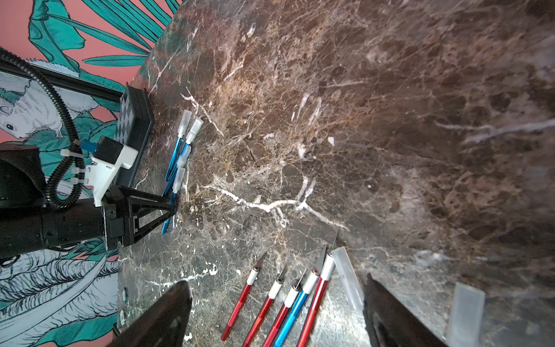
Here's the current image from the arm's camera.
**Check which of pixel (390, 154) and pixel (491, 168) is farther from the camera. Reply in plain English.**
In terms of distance to the camera, between pixel (390, 154) and pixel (491, 168) the larger belongs to pixel (390, 154).

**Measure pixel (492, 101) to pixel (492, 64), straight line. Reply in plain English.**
A string stretched from pixel (492, 101) to pixel (492, 64) would measure 19 millimeters.

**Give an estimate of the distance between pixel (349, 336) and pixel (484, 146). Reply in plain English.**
The vector from pixel (349, 336) to pixel (484, 146) has a length of 152 millimeters.

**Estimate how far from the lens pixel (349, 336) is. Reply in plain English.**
The camera is separated from pixel (349, 336) by 153 millimeters.

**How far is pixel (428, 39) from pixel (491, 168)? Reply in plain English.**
Taking depth into account, pixel (428, 39) and pixel (491, 168) are 85 millimeters apart.

